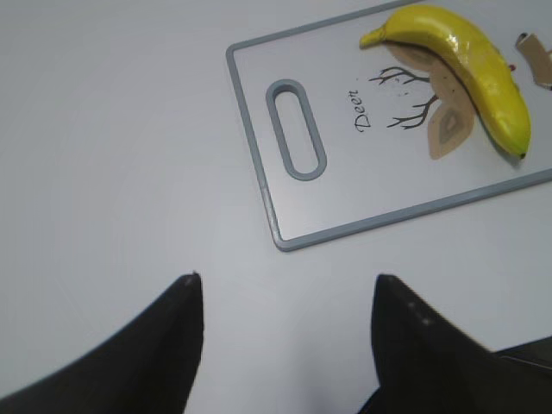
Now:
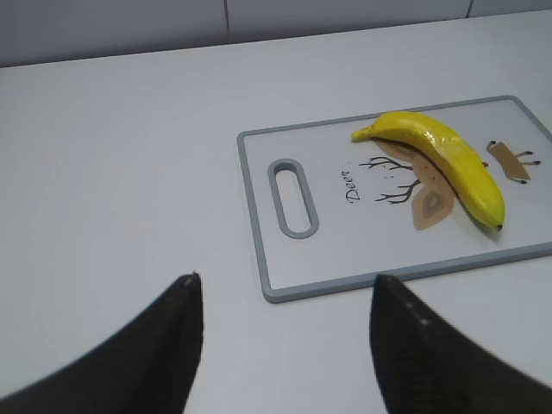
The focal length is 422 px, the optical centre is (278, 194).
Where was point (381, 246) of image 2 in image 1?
[394, 182]
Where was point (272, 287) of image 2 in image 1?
[283, 238]
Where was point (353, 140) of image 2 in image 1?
[361, 46]
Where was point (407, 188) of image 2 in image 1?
[423, 107]
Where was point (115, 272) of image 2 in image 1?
[123, 231]
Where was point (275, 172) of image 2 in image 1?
[274, 97]
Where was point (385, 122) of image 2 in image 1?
[399, 24]
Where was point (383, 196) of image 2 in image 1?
[396, 120]
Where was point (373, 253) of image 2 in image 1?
[386, 190]
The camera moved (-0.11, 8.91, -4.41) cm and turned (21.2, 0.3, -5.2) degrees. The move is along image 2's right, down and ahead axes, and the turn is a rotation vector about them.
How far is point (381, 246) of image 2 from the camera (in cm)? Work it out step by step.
In image 1: (394, 182)
Lens distortion: small
Without the rotation = (394, 182) rotated by (-21.2, -0.3, 5.2) degrees = (392, 355)
Disparity in y = 355 − 246 = 109 px
Pixels from centre = 355 − 194 = 161 px
Depth = (focal length × move down − pixels from centre × move ahead) / disparity = (422 × 8.91 − 161 × (-4.41)) / 109 = (3760.02 − (-710.01)) / 109 = 4470.03 / 109 = 41.0 cm
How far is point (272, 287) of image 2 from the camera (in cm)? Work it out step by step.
In image 1: (283, 238)
Lens distortion: small
Without the rotation = (283, 238) rotated by (-21.2, -0.3, 5.2) degrees = (269, 410)
Disparity in y = 410 − 287 = 123 px
Pixels from centre = 410 − 194 = 216 px
Depth = (focal length × move down − pixels from centre × move ahead) / disparity = (422 × 8.91 − 216 × (-4.41)) / 123 = (3760.02 − (-952.56)) / 123 = 4712.58 / 123 = 38.3 cm
